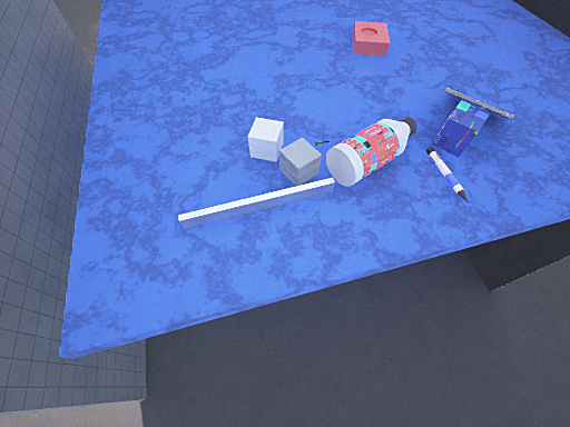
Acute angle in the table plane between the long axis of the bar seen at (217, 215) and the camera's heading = 72°
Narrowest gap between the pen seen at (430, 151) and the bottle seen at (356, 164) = 1.3 inches
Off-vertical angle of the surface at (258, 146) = 0°
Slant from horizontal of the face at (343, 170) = 90°
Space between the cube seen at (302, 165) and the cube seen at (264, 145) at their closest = 0.6 inches
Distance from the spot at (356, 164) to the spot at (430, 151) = 6.2 inches
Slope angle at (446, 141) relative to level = 90°
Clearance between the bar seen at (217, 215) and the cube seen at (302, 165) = 0.5 inches
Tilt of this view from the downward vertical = 32°
